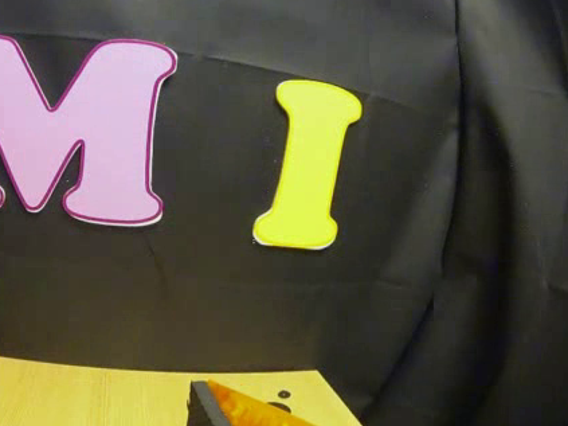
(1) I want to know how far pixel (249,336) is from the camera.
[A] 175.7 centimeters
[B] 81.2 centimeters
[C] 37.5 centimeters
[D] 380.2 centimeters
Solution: [B]
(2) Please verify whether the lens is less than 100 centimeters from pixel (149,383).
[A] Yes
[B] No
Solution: [A]
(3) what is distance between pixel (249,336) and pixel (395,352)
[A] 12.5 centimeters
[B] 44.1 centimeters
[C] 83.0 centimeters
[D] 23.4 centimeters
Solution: [B]
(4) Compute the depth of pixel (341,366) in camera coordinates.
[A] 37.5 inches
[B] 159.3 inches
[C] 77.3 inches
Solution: [A]
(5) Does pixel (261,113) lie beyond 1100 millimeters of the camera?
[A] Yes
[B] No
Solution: [B]
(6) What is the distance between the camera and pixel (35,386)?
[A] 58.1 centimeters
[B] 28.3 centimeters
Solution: [A]
